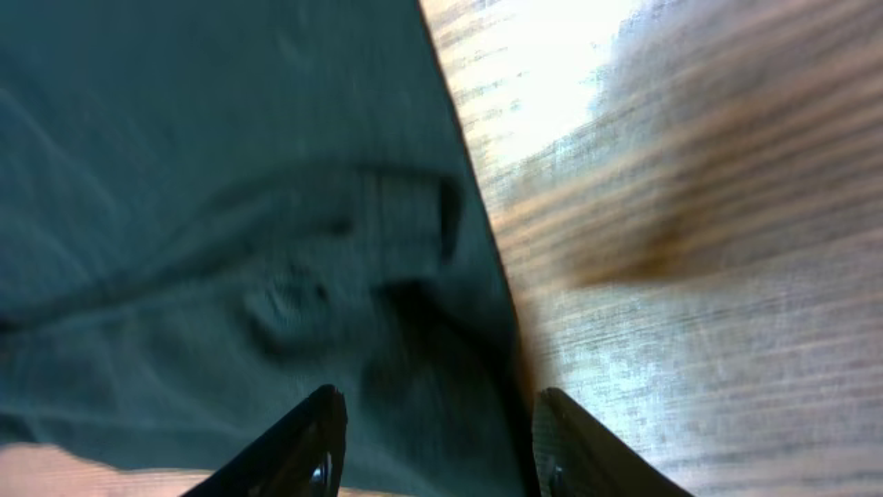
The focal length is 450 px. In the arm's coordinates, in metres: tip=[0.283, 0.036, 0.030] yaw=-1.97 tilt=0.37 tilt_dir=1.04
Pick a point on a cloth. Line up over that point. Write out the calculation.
Cloth: pixel (250, 261)
Spot straight below the gripper: (488, 319)
Error right in the picture: about -0.086 m
Error up in the picture: about 0.004 m
Picture right, in the arm's axes = (cos(yaw), sin(yaw)) = (cos(-1.97), sin(-1.97)) = (-0.389, -0.921)
Picture up, in the arm's axes = (-sin(yaw), cos(yaw)) = (0.921, -0.389)
Move = error right * picture right + error up * picture up = -0.086 * (-0.389, -0.921) + 0.004 * (0.921, -0.389) = (0.037, 0.078) m
Goal = tip + move = (0.283, 0.036) + (0.037, 0.078) = (0.320, 0.114) m
Distance to move = sqrt(0.037^2 + 0.078^2) = 0.086 m
Lined up before the move (within 0.02 m)? 0.086 >= 0.02, so no
